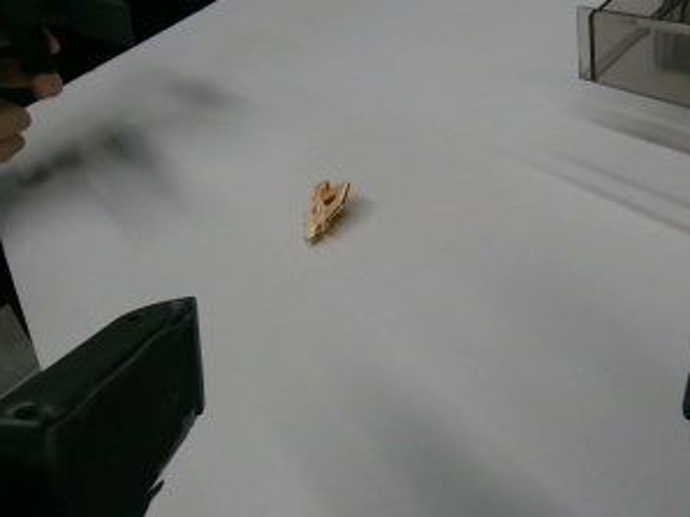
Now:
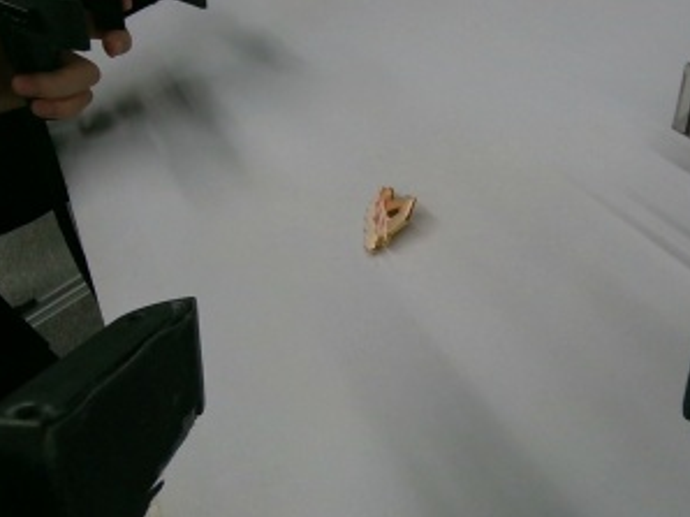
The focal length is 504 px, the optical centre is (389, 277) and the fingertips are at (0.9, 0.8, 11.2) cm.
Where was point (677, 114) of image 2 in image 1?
[580, 64]
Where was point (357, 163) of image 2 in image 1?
[292, 169]
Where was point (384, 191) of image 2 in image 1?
[320, 186]
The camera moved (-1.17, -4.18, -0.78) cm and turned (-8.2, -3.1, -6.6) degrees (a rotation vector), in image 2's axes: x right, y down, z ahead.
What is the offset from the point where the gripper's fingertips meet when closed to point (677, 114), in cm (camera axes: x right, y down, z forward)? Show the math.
Match in image 1: (580, 64)
Lens distortion: small
Corrected for the turn = (580, 64) rotated by (8.2, 3.1, 6.6) degrees = (658, -5)
Disparity in y = -5 - 114 = -119 px
Pixels from centre = -5 - 277 = -282 px
Depth = (focal length * move down - pixels from centre * move ahead) / disparity = (504 * (-4.18) - (-282) * (-0.78)) / (-119) = (-2106.72 - 219.96) / (-119) = -2326.68 / (-119) = 19.6 cm
Right of the camera = (x - centre x) * depth / focal length = (677 - 389) * 19.6 / 504 = 11.2 cm
Down from the camera = (y - centre y) * depth / focal length = (114 - 277) * 19.6 / 504 = -6.3 cm
Offset = (right, down, depth) - fingertips = (11.2, -6.3, 19.6) - (0.9, 0.8, 11.2) = (10.3, -7.1, 8.4) cm
Would closing now pinch that exact spot? no
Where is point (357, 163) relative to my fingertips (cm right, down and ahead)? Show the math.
Match in image 1: (292, 169)
Lens distortion: small
Corrected for the turn = (292, 169) rotated by (8.2, 3.1, 6.6) degrees = (334, 83)
Disparity in y = 83 - 163 = -80 px
Pixels from centre = 83 - 277 = -194 px
Depth = (focal length * move down - pixels from centre * move ahead) / disparity = (504 * (-4.18) - (-194) * (-0.78)) / (-80) = (-2106.72 - 151.32) / (-80) = -2258.04 / (-80) = 28.2 cm
Right of the camera = (x - centre x) * depth / focal length = (357 - 389) * 28.2 / 504 = -1.8 cm
Down from the camera = (y - centre y) * depth / focal length = (163 - 277) * 28.2 / 504 = -6.4 cm
Offset = (right, down, depth) - fingertips = (-1.8, -6.4, 28.2) - (0.9, 0.8, 11.2) = (-2.7, -7.2, 17.0) cm
Would closing now pinch that exact spot? no
